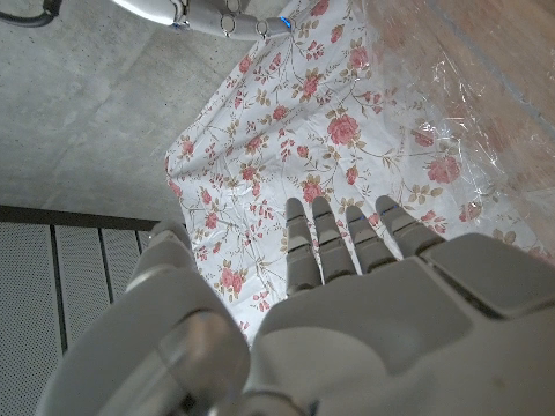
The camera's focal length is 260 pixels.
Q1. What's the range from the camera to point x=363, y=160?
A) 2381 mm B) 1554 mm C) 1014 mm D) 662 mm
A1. D

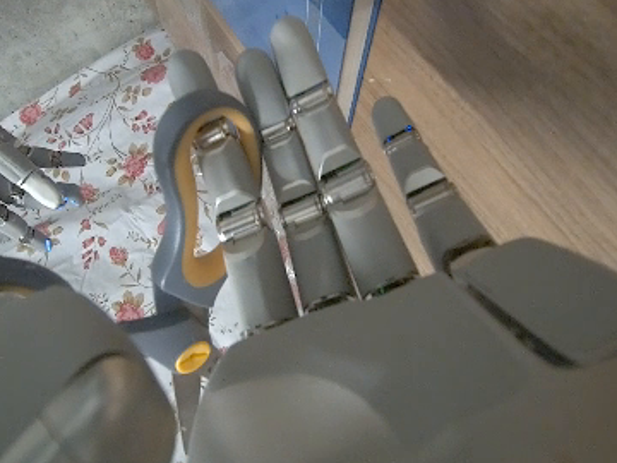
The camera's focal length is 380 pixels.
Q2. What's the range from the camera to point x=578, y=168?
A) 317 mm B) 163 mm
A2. B

